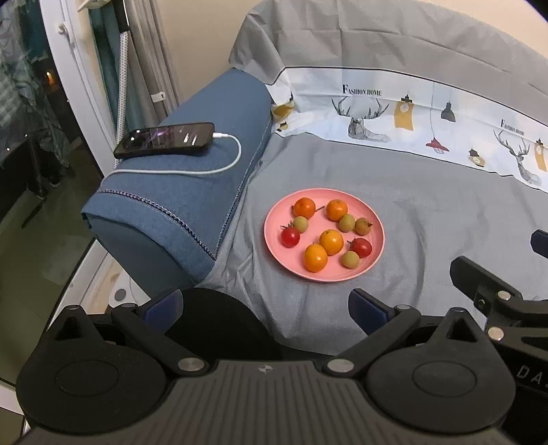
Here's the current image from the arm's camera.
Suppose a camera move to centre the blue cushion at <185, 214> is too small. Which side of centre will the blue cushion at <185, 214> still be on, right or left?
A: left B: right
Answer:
A
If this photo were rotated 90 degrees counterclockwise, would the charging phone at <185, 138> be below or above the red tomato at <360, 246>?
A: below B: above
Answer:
A
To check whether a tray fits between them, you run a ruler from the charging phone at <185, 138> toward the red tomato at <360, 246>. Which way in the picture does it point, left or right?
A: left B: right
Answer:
B
